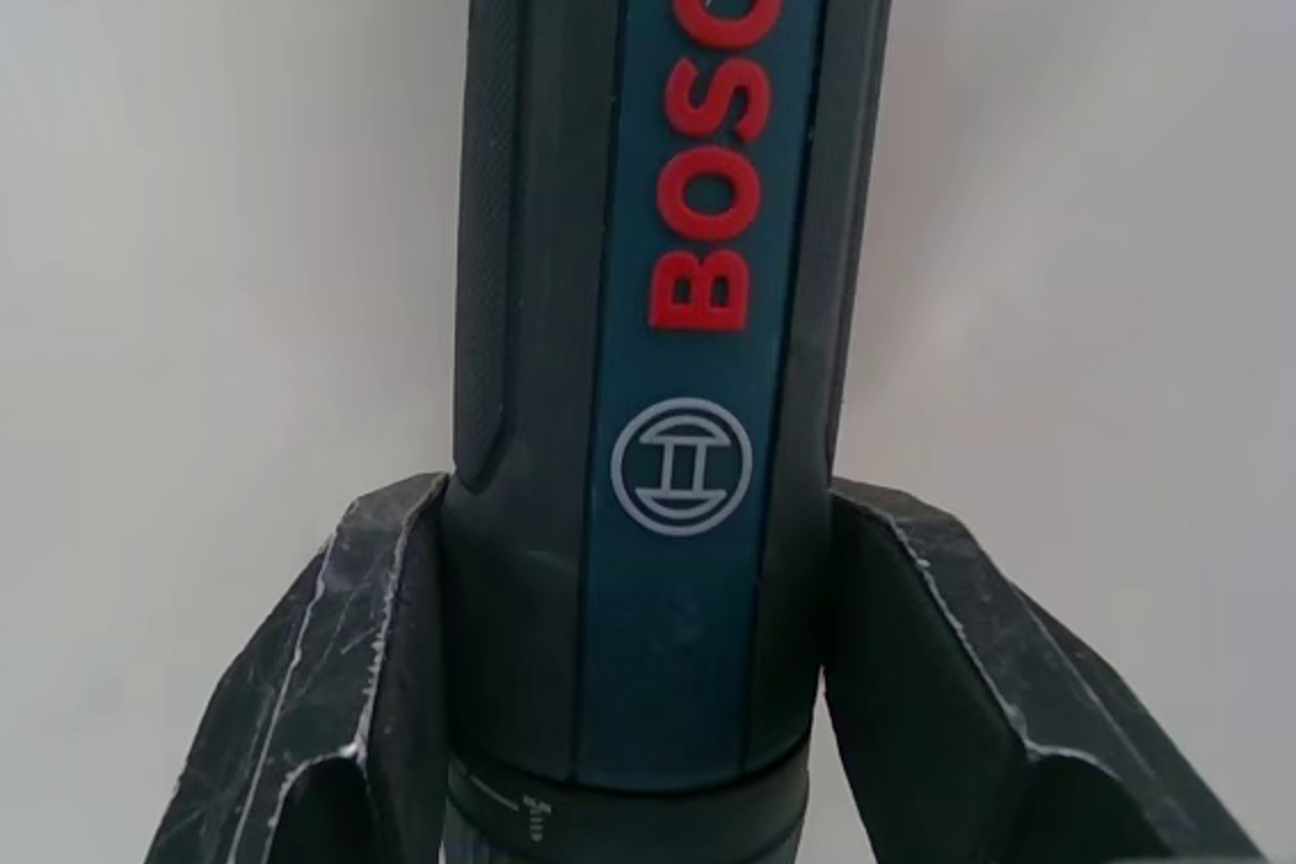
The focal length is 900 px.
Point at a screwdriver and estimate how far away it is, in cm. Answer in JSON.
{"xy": [680, 14], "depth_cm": 6.3}
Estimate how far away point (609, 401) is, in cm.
7.0
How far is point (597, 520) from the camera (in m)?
0.072
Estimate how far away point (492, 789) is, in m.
0.082
